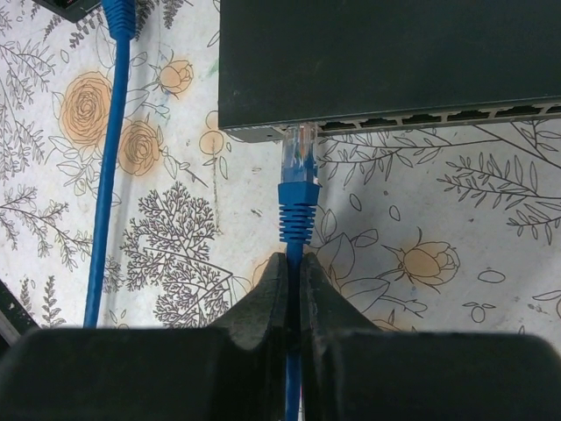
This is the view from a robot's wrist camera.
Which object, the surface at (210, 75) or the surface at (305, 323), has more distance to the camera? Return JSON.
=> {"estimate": "surface at (210, 75)"}
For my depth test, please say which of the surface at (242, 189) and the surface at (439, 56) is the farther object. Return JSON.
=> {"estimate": "surface at (242, 189)"}
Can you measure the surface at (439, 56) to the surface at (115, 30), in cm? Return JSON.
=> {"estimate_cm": 14.6}
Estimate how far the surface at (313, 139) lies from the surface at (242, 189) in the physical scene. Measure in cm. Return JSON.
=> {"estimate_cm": 4.6}
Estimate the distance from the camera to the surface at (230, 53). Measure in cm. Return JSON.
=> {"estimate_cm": 14.0}
